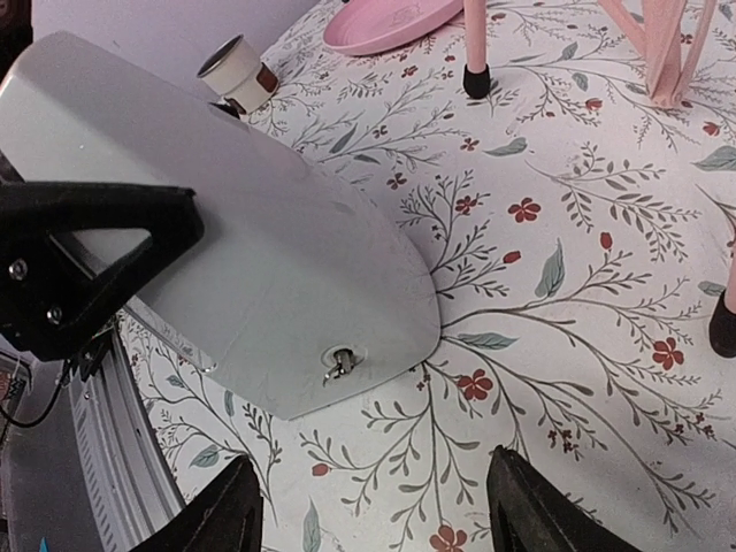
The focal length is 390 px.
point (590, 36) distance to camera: 0.232 m.
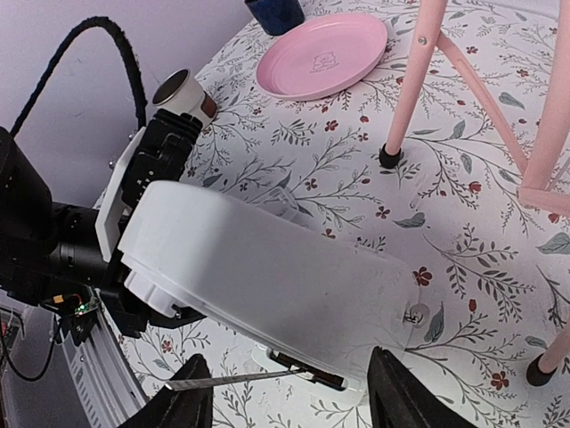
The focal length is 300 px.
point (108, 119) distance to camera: 0.555 m.
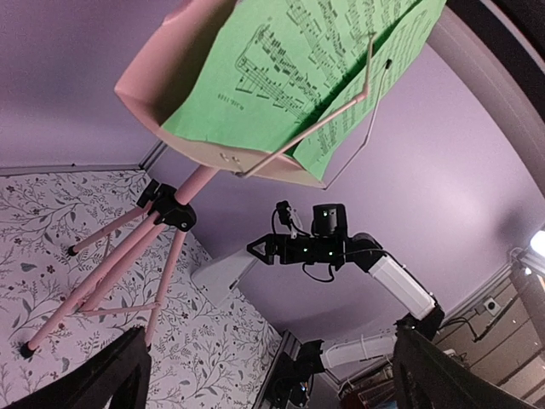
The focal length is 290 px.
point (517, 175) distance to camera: 0.672 m.
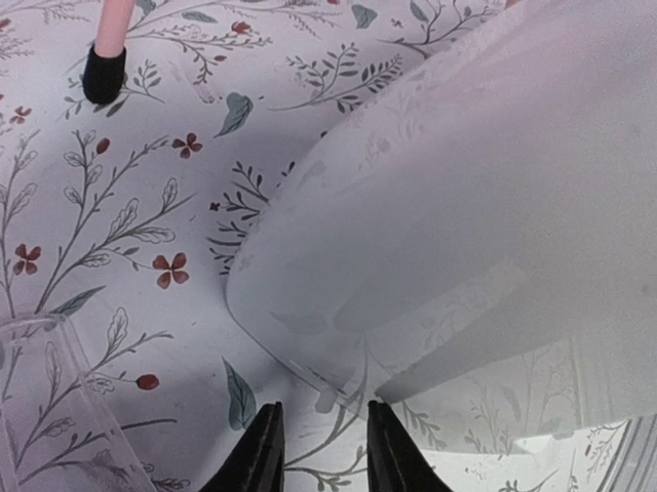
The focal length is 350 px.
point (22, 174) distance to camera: 0.111 m.
